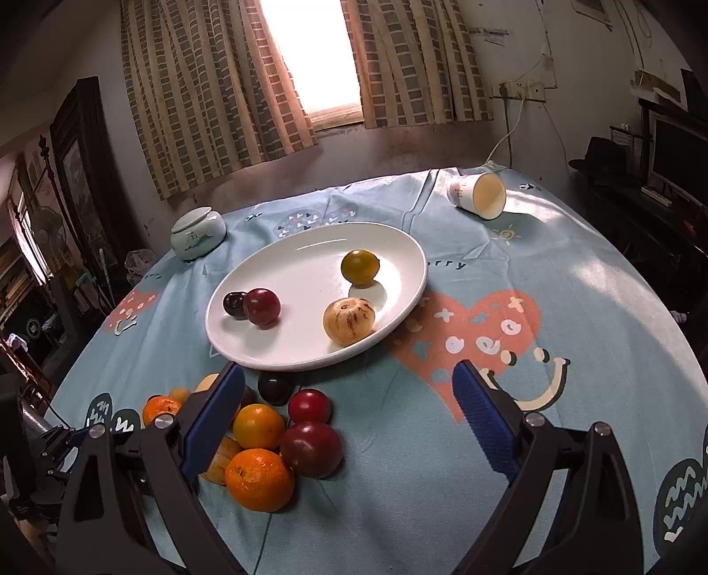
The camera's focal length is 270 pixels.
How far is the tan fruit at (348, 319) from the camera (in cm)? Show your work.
Real span ≈ 4.5 cm
Edge pixels: (325, 331), (372, 307)
Span in pixels = √((372 - 325)² + (331 - 307)²) = 53 px
Depth = focal length × real span / span in pixels = 270 × 4.5 / 53 = 22.9 cm
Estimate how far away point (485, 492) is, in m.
0.116
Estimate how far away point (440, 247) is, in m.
0.334
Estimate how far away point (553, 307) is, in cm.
20.5
